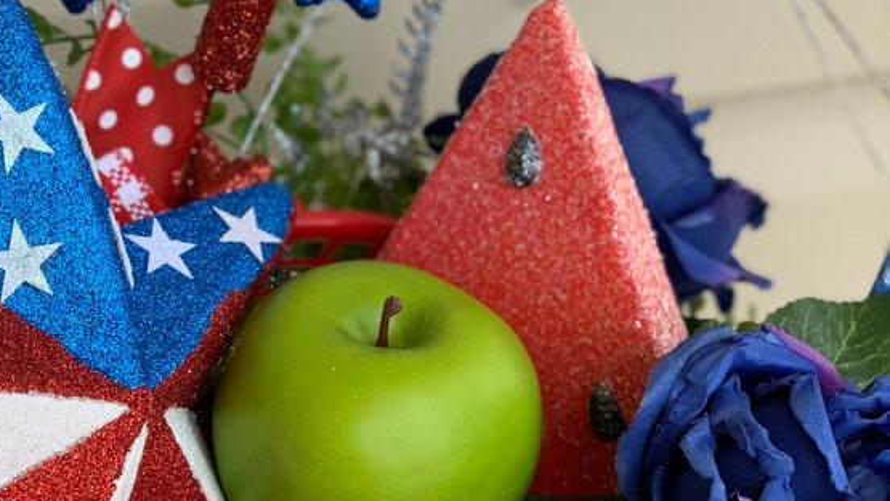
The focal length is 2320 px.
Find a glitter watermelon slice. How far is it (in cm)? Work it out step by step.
Pixel: (550, 246)
Opposite edges: (523, 24), (605, 492)
Apparent size = sqrt((605 - 523)^2 + (492 - 24)^2) = 475 px
Physical size ≈ 11.9 cm
Depth = focal length * physical size / apparent size = 2320 * 11.9 / 475 = 58.1 cm
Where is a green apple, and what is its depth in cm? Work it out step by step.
Pixel: (376, 413)
Opposite edges: (217, 395), (539, 434)
Apparent size = sqrt((539 - 217)^2 + (434 - 395)^2) = 324 px
Physical size ≈ 7.6 cm
Depth = focal length * physical size / apparent size = 2320 * 7.6 / 324 = 54.4 cm
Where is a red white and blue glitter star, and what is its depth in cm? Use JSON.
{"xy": [34, 366], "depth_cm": 52.6}
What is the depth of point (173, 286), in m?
0.554
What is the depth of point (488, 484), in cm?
54.4
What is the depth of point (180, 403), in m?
0.557
